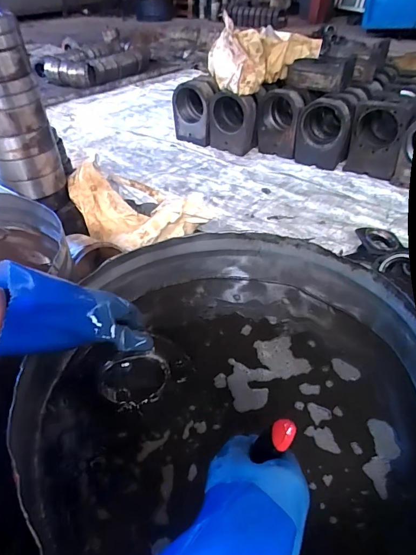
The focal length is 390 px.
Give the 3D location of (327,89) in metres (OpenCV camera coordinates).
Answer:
(0.447, -0.698, 1.437)

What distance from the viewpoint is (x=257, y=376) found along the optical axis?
573 mm

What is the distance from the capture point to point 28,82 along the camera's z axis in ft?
3.072

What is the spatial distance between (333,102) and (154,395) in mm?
1309

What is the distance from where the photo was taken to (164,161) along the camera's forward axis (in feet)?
5.189

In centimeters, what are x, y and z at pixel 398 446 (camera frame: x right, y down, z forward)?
(24.4, 21.7, 49.2)

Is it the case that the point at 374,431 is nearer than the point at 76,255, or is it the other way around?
the point at 374,431

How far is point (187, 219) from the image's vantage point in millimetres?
1038

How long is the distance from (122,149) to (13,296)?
1441mm

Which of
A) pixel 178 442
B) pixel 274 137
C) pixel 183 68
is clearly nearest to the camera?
pixel 178 442

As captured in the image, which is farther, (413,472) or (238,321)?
(238,321)

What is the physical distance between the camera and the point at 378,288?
0.600 m

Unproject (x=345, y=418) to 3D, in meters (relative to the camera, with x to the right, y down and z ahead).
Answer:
(0.184, 0.190, 0.516)

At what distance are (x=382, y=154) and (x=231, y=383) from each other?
120.8 centimetres

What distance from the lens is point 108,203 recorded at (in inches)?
42.38

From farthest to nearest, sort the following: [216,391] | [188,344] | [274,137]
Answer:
[274,137]
[188,344]
[216,391]

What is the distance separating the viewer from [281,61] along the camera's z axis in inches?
59.68

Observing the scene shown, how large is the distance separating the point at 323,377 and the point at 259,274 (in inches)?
8.84

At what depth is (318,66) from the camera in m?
1.489

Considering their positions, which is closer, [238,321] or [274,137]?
[238,321]

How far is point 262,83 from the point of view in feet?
5.074

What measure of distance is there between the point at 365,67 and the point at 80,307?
1616mm

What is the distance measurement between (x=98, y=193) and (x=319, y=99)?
2.941ft
